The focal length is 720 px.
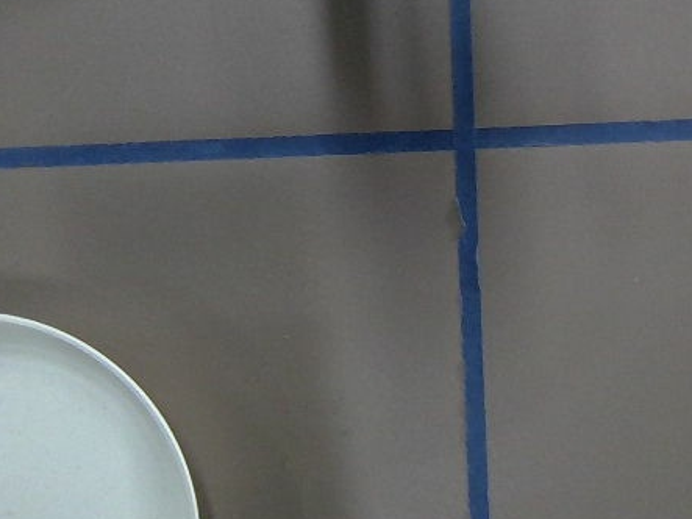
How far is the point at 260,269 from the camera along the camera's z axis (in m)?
0.35

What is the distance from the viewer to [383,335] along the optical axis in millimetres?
347

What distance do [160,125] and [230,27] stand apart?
0.188ft

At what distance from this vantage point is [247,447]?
358mm

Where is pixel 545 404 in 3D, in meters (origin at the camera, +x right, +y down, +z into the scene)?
(0.096, 0.069, 0.343)

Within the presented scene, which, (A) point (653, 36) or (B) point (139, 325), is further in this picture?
(B) point (139, 325)

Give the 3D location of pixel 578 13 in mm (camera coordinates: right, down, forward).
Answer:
(109, -115, 327)

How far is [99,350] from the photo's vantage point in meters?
0.36

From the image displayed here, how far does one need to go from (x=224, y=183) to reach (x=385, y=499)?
0.17 m

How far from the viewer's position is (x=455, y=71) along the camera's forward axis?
13.16 inches

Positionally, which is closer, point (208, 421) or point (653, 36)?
point (653, 36)

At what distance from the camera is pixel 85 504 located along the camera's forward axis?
0.36 metres

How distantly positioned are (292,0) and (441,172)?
0.11 meters

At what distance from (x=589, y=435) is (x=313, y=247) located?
0.525ft

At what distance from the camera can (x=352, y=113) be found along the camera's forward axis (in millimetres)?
340

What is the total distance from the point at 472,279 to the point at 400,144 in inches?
2.85

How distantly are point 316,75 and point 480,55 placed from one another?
0.08 m

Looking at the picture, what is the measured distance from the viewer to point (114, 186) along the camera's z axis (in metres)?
0.35

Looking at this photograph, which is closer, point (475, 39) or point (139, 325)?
point (475, 39)

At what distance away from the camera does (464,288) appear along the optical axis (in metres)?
0.34

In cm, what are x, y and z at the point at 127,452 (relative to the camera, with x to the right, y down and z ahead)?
(-10.5, 9.3, 35.9)
